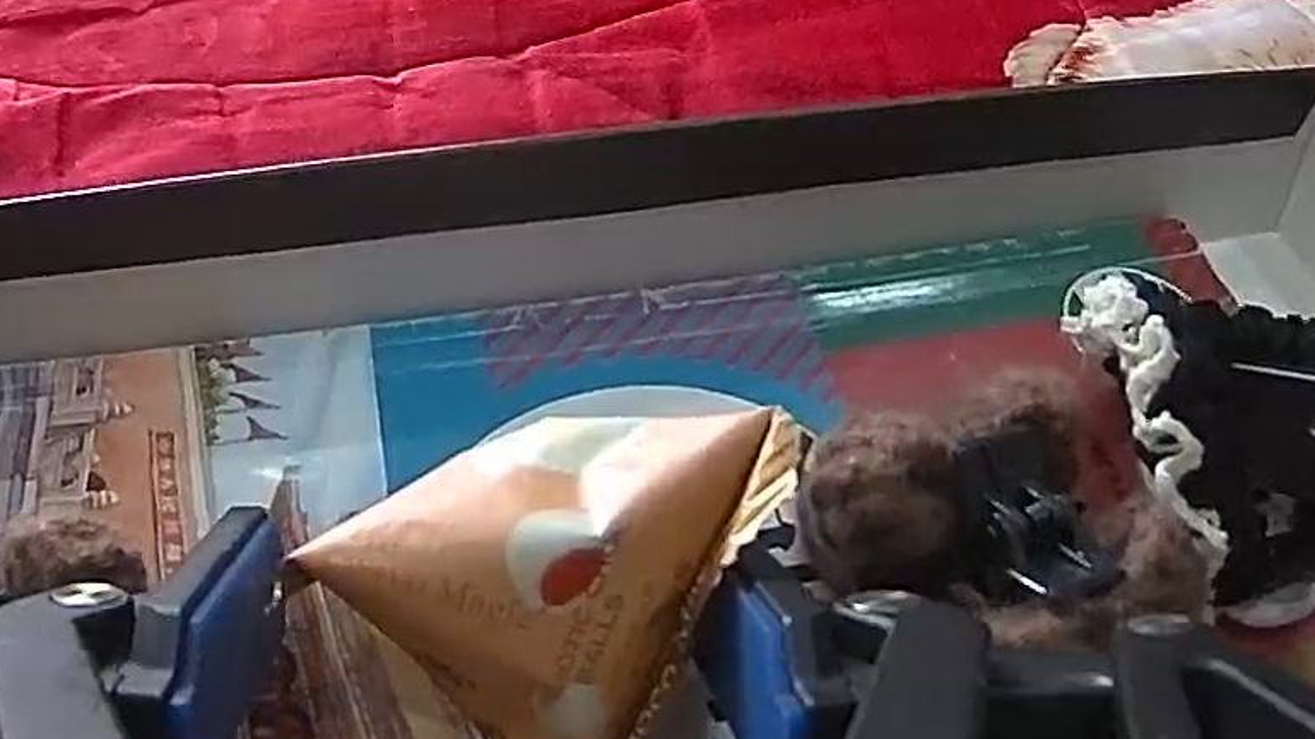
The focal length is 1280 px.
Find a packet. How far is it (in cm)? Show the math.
Position in the image: (544, 568)
Edges: (443, 689), (753, 409)
Size in pixels = sqrt((753 - 443)^2 + (689 - 409)^2) = 418 px
Real size: about 4.7 cm
Depth = focal length * real size / size in pixels = 1280 * 4.7 / 418 = 14.4 cm
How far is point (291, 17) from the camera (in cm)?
31.3
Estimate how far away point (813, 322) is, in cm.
21.2
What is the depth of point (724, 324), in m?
0.211
